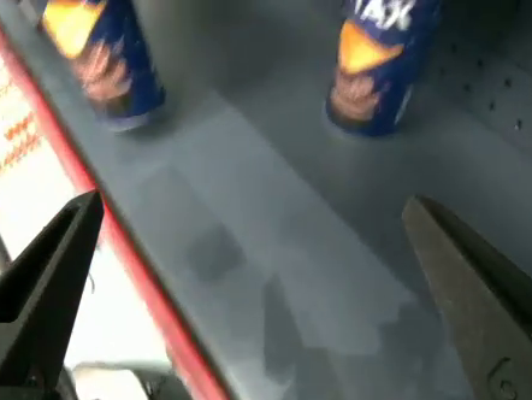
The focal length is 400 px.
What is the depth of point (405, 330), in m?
0.263
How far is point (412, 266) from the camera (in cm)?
28.1
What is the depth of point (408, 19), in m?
0.223
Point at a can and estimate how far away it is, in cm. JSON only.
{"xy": [389, 25], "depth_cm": 22.8}
